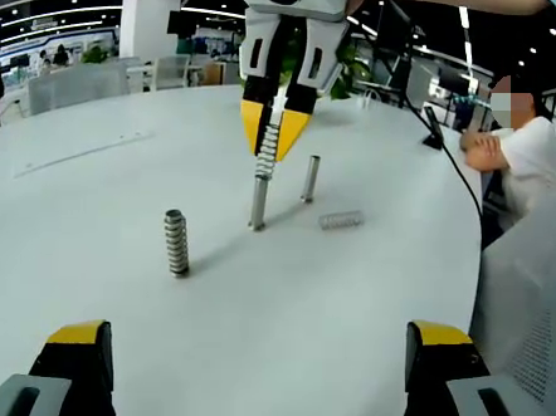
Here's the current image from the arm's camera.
- How far does the camera sit from the spot at <359, 185>? Reply in plain English.
- About 15.8 inches.
- If you measured from the camera, how much farther would the spot at <259, 270> be than the spot at <332, 25>? Reply in plain English.
- Around 2.1 inches deeper.
- In this picture, how far from the camera is the spot at <277, 254>? Reply in plain English.
- That's 9.6 inches.
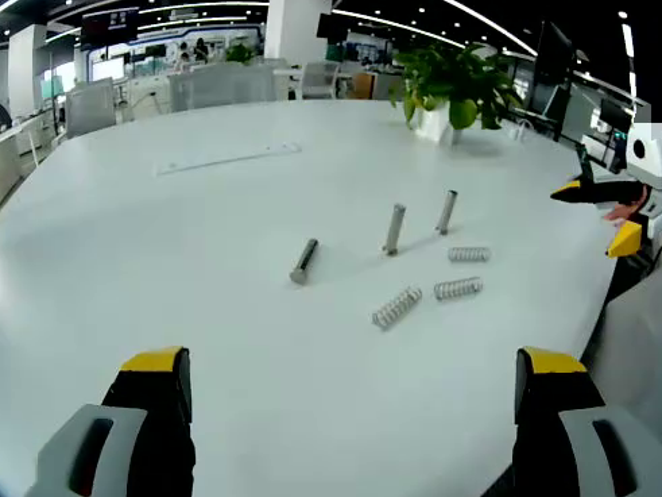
- How far does the camera sit from the spot at <301, 328>? Reply in plain English.
- About 9.0 inches.
- If you measured from the camera, how much farther would the spot at <352, 93> be than the spot at <290, 212>? Reply in plain English.
- Around 155.3 inches deeper.
- In this picture, how far from the camera is the spot at <370, 88>? Reply in plain English.
- That's 173.8 inches.
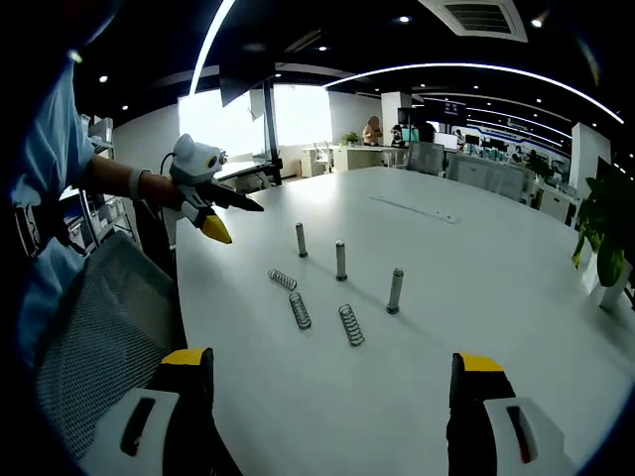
- How far does the camera sit from the spot at <477, 231>? Reply in plain English.
- About 15.8 inches.
- If you measured from the camera, how much farther would the spot at <264, 123> be than the spot at <307, 242>? Reply in plain English.
- Around 17.1 inches deeper.
- In this picture, how far from the camera is the spot at <444, 349>? Reply in plain English.
- That's 7.2 inches.
